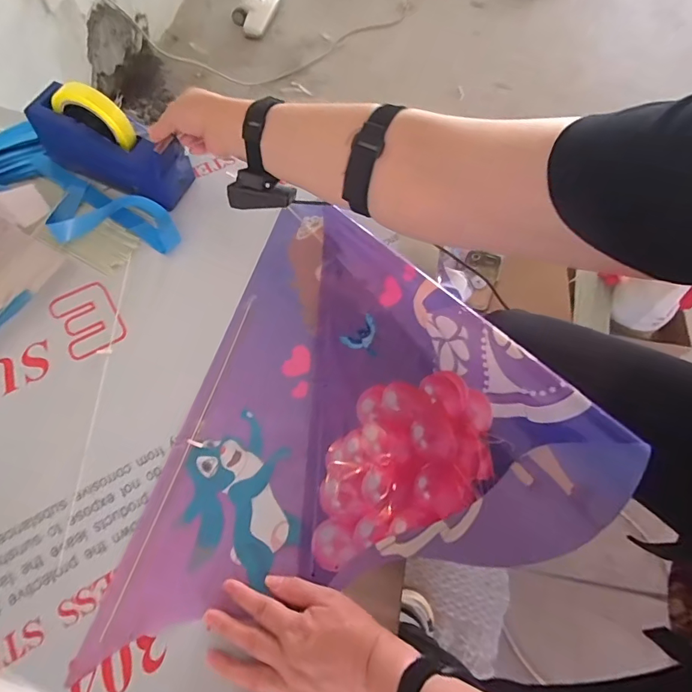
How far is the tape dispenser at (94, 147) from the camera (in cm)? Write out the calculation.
Endpoints: (26, 107), (188, 190)
True size ~ 23.7 cm
Size in the image = sqrt((188 - 26)**2 + (190 - 107)**2) = 182 px
Focal length ~ 450 px
Distance from the camera = focal length * true size / size in the image = 450 * 23.7 / 182 = 58.6 cm
